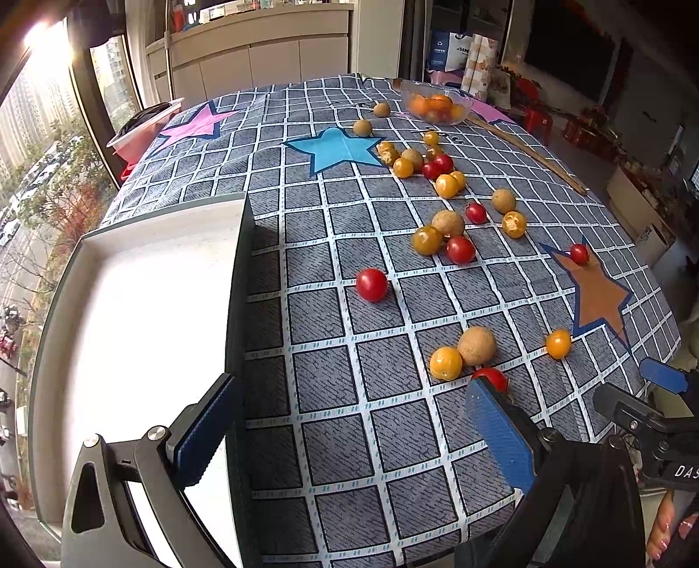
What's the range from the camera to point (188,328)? 6.4 inches
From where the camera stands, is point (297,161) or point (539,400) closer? point (539,400)
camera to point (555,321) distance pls 7.0 inches
